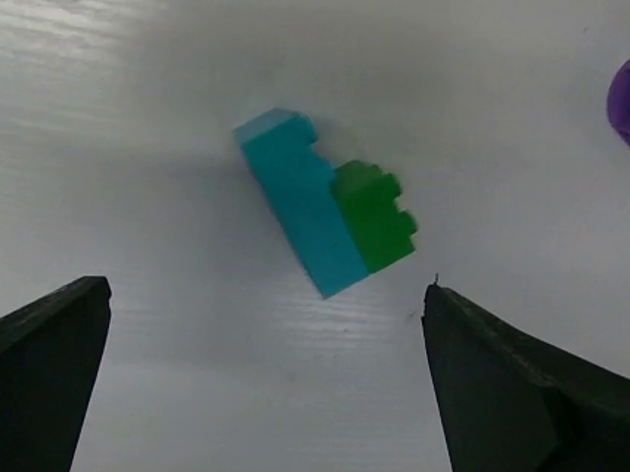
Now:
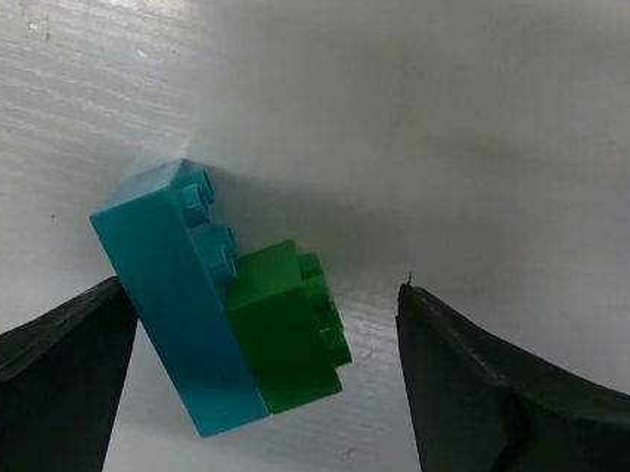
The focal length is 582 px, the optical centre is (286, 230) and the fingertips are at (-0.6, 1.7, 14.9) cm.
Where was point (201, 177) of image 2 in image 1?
[304, 115]
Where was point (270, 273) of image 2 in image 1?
[356, 176]
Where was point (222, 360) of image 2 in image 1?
[335, 237]
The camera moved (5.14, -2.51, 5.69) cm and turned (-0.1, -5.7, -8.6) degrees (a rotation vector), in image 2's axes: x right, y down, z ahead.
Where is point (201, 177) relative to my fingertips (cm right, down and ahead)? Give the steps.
In image 1: (304, 115)
Lens distortion: small
Without the rotation = (304, 115) rotated by (0.1, 5.7, 8.6) degrees = (379, 121)
Shift in x = 379 − 201 = 178 px
Pixels from centre = 379 − 286 = 93 px
Depth = (focal length × move right − pixels from centre × move ahead) / shift = (582 × 5.14 − 93 × 5.69) / 178 = (2991.48 − 529.17) / 178 = 2462.31 / 178 = 13.8 cm
Right of the camera = (x − centre x) × depth / focal length = (201 − 286) × 13.8 / 582 = -2.0 cm
Down from the camera = (y − centre y) × depth / focal length = (177 − 230) × 13.8 / 582 = -1.3 cm
From the fingertips = (right, down, depth) − fingertips = (-2.0, -1.3, 13.8) − (-0.6, 1.7, 14.9) = (-1.4, -3.0, -1.1) cm
Between the fingers? no
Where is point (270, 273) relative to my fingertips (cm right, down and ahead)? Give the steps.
In image 1: (356, 176)
Lens distortion: small
Without the rotation = (356, 176) rotated by (0.1, 5.7, 8.6) degrees = (423, 190)
Shift in x = 423 − 270 = 153 px
Pixels from centre = 423 − 286 = 137 px
Depth = (focal length × move right − pixels from centre × move ahead) / shift = (582 × 5.14 − 137 × 5.69) / 153 = (2991.48 − 779.53) / 153 = 2211.95 / 153 = 14.5 cm
Right of the camera = (x − centre x) × depth / focal length = (270 − 286) × 14.5 / 582 = -0.4 cm
Down from the camera = (y − centre y) × depth / focal length = (273 − 230) × 14.5 / 582 = 1.1 cm
From the fingertips = (right, down, depth) − fingertips = (-0.4, 1.1, 14.5) − (-0.6, 1.7, 14.9) = (0.2, -0.6, -0.4) cm
Between the fingers? yes
